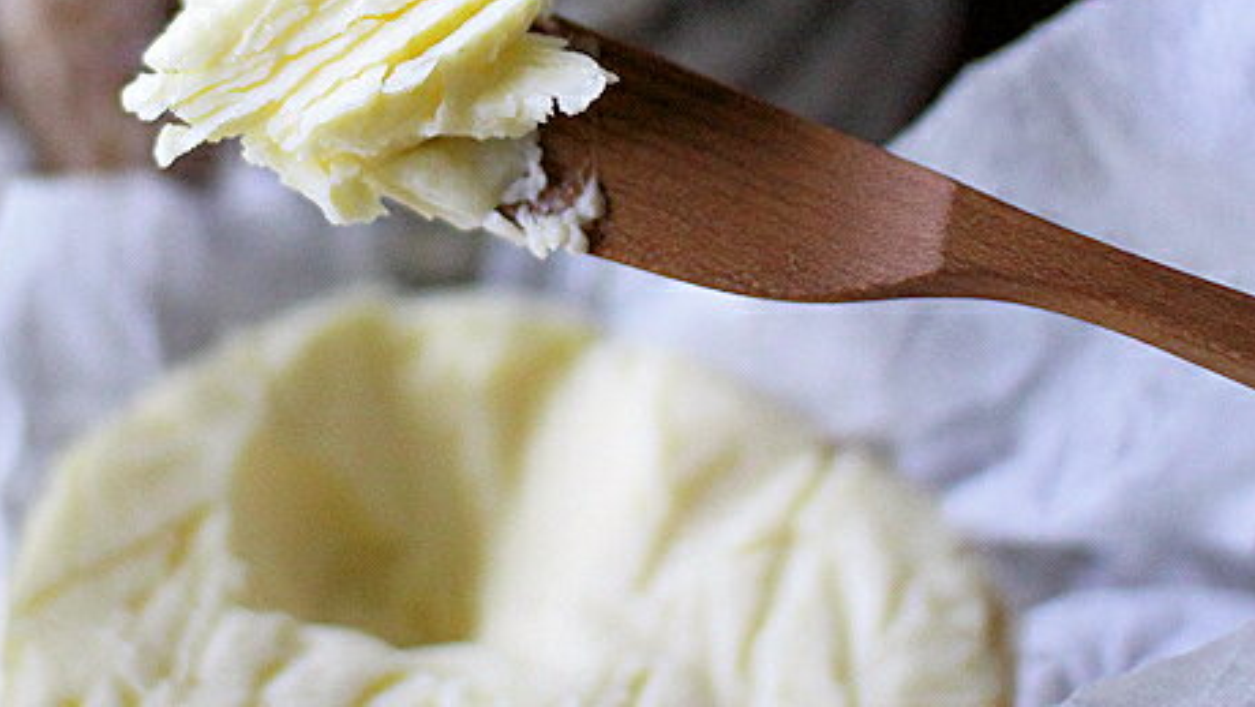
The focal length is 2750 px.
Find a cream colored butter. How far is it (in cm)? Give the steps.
Position in the image: (380, 58)
Endpoints: (162, 36), (604, 85)
Span in pixels = sqrt((604 - 162)**2 + (85 - 36)**2) = 445 px
True span ~ 4.3 cm
Depth = focal length * true span / span in pixels = 2750 * 4.3 / 445 = 26.6 cm
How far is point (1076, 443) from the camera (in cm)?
32.4
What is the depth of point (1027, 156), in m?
0.313
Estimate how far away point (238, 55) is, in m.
0.264
